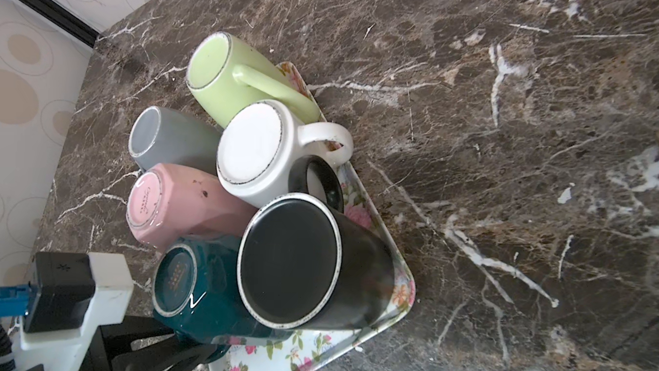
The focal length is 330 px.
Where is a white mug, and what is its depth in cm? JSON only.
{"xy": [265, 137], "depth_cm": 26.3}
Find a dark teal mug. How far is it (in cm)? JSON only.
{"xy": [196, 297], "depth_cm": 21.9}
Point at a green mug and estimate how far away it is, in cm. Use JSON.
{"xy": [232, 78], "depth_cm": 28.6}
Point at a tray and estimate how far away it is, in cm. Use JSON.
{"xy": [255, 370], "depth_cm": 30.8}
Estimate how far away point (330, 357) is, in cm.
25.9
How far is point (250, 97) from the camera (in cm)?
30.0
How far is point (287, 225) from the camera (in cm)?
21.1
